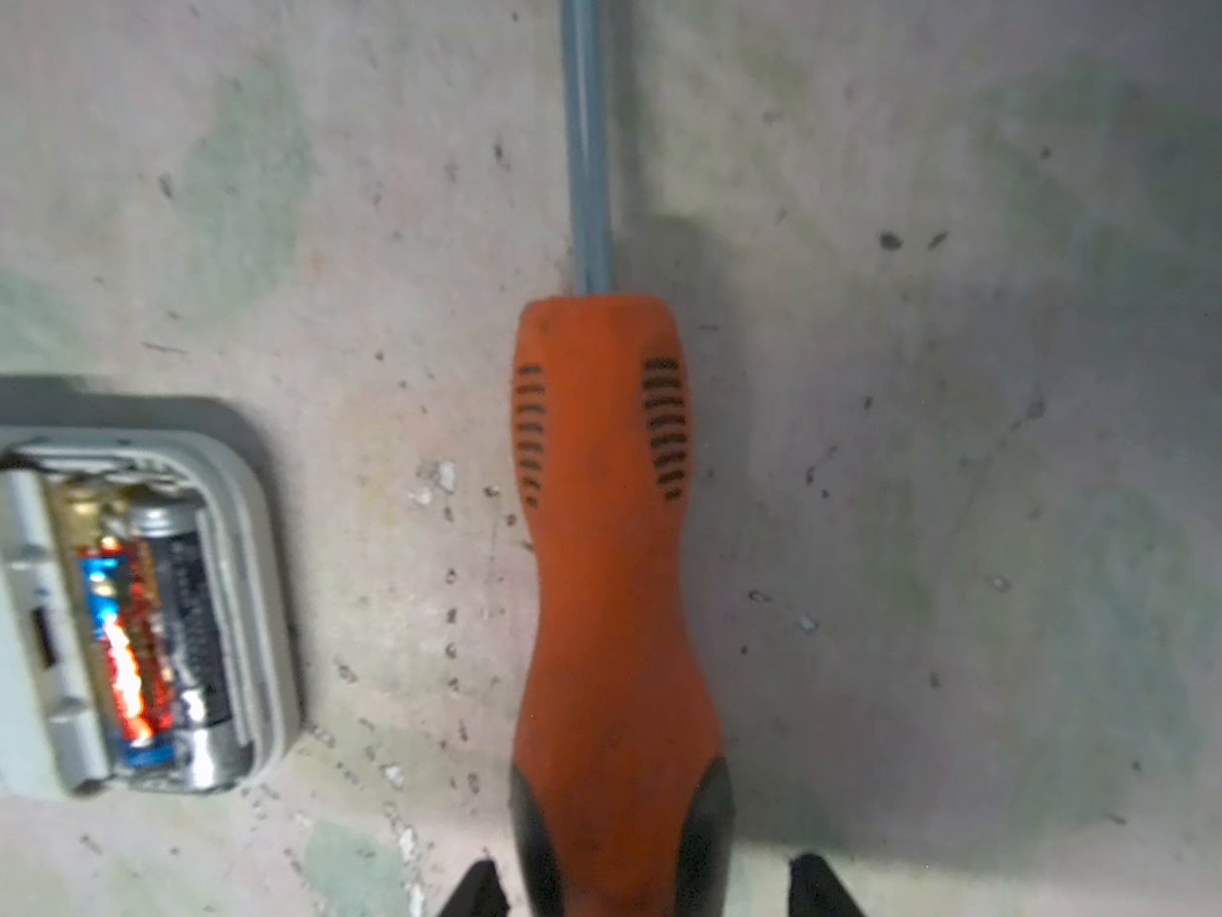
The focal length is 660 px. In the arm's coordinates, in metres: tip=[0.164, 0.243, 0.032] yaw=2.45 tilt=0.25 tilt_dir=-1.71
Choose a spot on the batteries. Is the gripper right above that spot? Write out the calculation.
Batteries: at (137, 637)
Spot straight below the gripper: (631, 894)
Offset right in the image ~ -0.074 m
Offset up in the image ~ 0.032 m
Image right, in the arm's axes = (cos(yaw), sin(yaw)) = (cos(2.45), sin(2.45)) = (-0.770, 0.638)
Image up, in the arm's axes = (-sin(yaw), cos(yaw)) = (-0.638, -0.770)
Move = offset right * image right + offset up * image up = -0.074 * (-0.770, 0.638) + 0.032 * (-0.638, -0.770) = (0.037, -0.072) m
Target = tip + move = (0.164, 0.243) + (0.037, -0.072) = (0.201, 0.171) m
Distance to move = sqrt(0.037**2 + (-0.072)**2) = 0.081 m
Lined up (within 0.02 m)? 0.081 >= 0.02, so no
